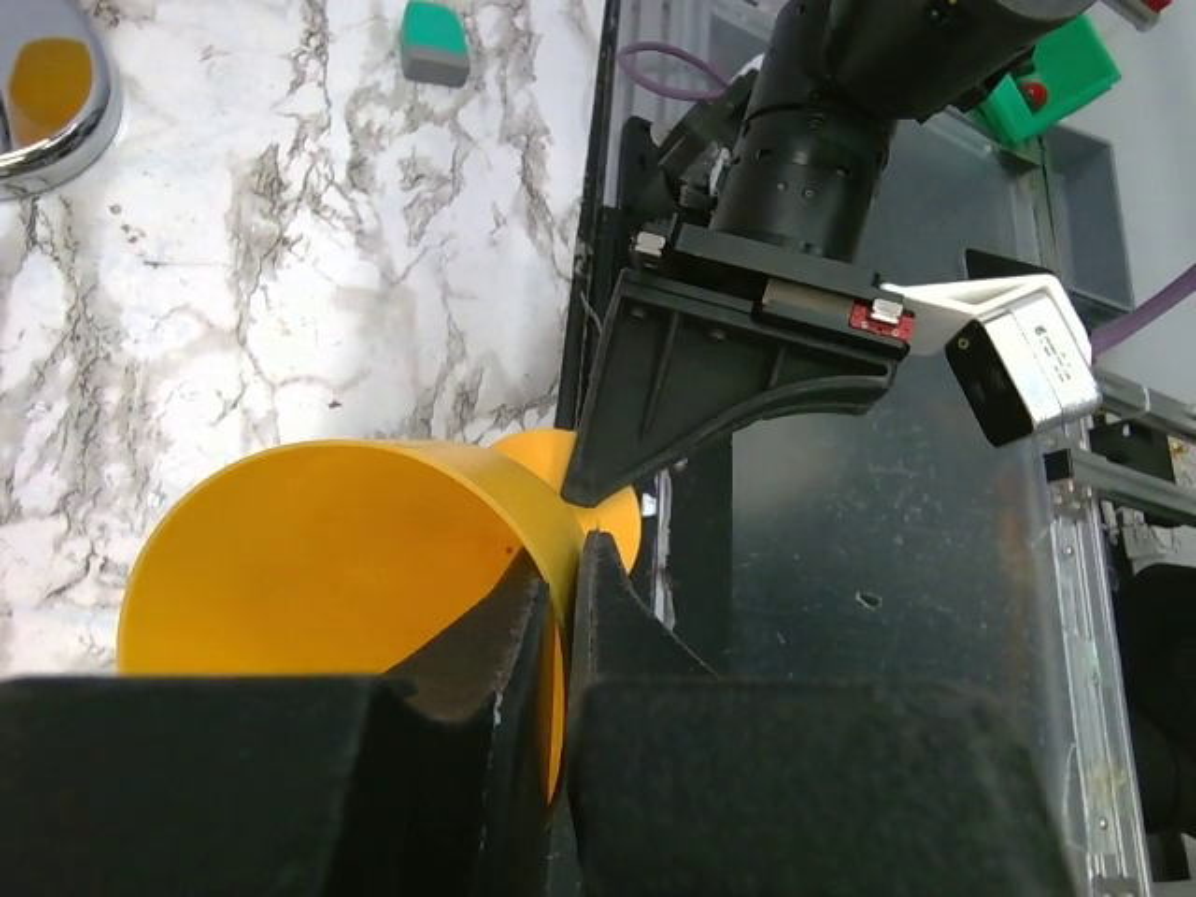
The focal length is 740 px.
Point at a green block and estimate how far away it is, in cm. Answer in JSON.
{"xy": [434, 47], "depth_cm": 50.2}
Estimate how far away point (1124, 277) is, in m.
2.22
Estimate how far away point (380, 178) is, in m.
0.48
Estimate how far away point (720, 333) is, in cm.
25.7
